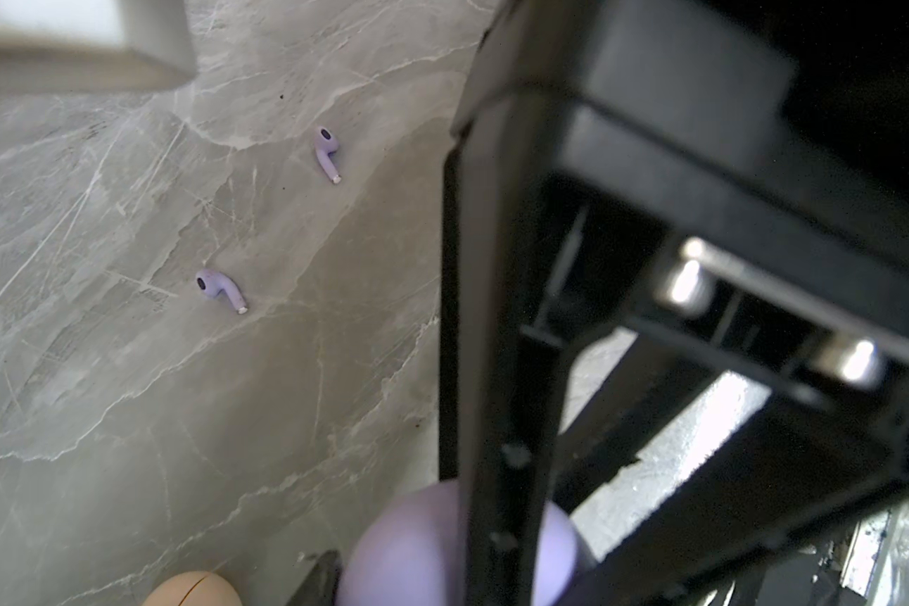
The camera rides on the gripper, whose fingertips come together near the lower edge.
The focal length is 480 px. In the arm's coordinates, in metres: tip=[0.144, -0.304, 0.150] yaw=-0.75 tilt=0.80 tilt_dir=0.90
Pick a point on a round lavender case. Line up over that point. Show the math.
Round lavender case: at (404, 598)
Going straight down, the gripper lands at: (470, 582)
Error right in the picture ≈ -0.009 m
Error up in the picture ≈ 0.001 m
Picture right, in the arm's axes = (cos(yaw), sin(yaw)) = (cos(-0.75), sin(-0.75)) = (0.732, -0.682)
Picture up, in the arm's axes = (-sin(yaw), cos(yaw)) = (0.682, 0.732)
Move = error right × picture right + error up × picture up = -0.009 × (0.732, -0.682) + 0.001 × (0.682, 0.732) = (-0.006, 0.007) m
Target = tip + move = (0.144, -0.304) + (-0.006, 0.007) = (0.138, -0.297) m
Length of the move = √((-0.006)² + 0.007²) = 0.009 m
Lined up already (within 0.02 m)? 0.009 < 0.02, so yes
